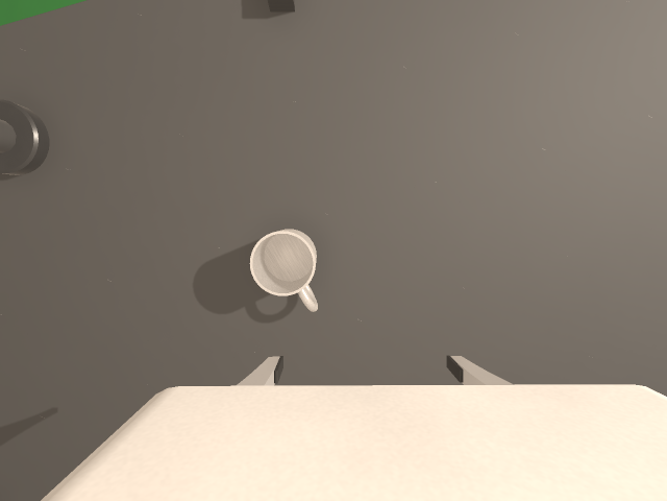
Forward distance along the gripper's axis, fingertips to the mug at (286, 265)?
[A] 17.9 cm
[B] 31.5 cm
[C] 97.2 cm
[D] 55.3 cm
[B] 31.5 cm
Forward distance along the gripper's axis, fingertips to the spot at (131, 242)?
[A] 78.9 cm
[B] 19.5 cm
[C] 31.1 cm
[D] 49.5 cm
[C] 31.1 cm
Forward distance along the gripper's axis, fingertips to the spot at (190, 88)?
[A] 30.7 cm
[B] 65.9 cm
[A] 30.7 cm
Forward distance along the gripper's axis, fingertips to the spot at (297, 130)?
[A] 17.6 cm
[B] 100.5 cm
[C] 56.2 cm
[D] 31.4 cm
[D] 31.4 cm
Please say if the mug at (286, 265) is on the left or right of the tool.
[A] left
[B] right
[A] left
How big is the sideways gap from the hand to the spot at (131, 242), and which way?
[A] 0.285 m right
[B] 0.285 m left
[B] 0.285 m left
